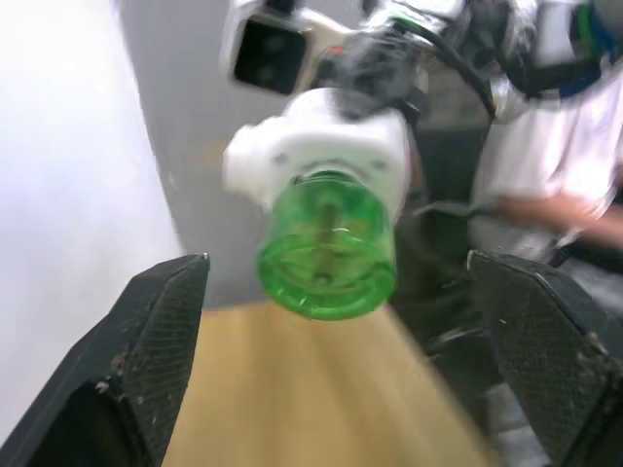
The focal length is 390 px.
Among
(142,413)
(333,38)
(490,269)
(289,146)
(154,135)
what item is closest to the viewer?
(142,413)

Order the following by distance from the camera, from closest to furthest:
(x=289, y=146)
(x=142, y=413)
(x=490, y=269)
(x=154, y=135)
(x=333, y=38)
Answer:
(x=142, y=413), (x=490, y=269), (x=289, y=146), (x=333, y=38), (x=154, y=135)

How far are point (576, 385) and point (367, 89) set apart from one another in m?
0.12

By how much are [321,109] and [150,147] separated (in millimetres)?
560

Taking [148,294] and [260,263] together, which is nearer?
[148,294]

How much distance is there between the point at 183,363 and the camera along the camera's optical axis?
0.08m

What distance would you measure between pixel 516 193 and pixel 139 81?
0.79 m

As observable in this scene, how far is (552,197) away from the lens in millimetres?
860

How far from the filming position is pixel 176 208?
672 millimetres

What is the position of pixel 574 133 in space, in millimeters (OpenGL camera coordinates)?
(579, 214, -830)

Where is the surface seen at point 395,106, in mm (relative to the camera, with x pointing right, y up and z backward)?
(33, 48, -148)

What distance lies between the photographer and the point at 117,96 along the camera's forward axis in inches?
20.51

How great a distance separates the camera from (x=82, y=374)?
2.27 inches

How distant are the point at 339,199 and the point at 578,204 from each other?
935 mm

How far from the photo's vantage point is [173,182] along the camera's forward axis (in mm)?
657

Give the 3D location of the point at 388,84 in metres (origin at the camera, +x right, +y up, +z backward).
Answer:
(0.031, 0.057, -0.149)

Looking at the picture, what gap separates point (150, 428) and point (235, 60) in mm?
211

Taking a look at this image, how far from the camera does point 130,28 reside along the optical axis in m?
0.57

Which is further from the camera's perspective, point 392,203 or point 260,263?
point 392,203

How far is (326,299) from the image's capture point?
112 mm

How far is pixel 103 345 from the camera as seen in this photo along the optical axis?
0.203 feet

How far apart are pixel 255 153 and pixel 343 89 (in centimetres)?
4.2
